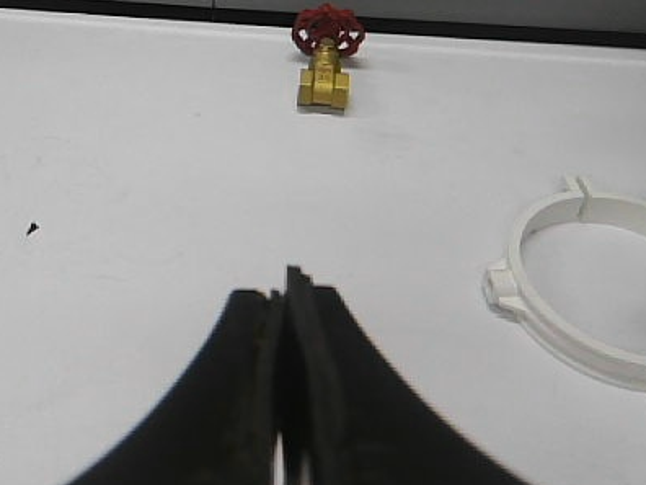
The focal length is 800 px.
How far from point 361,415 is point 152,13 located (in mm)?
579

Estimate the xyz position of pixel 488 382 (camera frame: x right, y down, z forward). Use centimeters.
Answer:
(8.1, 6.8, 41.1)

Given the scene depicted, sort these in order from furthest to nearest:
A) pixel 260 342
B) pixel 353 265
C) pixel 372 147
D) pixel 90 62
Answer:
1. pixel 90 62
2. pixel 372 147
3. pixel 353 265
4. pixel 260 342

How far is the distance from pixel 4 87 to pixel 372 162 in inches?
10.12

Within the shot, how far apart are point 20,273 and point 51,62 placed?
19.7 cm

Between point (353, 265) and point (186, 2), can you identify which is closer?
point (353, 265)

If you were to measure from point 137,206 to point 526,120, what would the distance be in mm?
275

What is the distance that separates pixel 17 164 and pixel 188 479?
17.80 inches

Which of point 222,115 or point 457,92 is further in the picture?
point 457,92

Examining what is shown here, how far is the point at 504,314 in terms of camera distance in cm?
44.1

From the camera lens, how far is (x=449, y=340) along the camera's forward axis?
42.5 centimetres

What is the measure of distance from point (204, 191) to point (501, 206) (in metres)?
0.18

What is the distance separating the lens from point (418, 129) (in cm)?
54.3

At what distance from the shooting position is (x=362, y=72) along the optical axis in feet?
1.91

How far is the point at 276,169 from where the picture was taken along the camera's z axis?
0.50m

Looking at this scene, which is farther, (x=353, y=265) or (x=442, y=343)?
(x=353, y=265)

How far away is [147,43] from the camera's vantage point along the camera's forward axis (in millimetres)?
584

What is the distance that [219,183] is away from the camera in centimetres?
48.9

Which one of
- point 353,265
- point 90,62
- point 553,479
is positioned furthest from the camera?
point 90,62

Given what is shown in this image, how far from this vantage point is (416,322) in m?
0.43

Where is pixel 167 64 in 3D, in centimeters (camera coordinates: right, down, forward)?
(-11.3, -12.9, 56.7)

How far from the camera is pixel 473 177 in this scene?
0.52 m

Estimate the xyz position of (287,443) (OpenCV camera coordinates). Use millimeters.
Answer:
(-5, 28, 119)
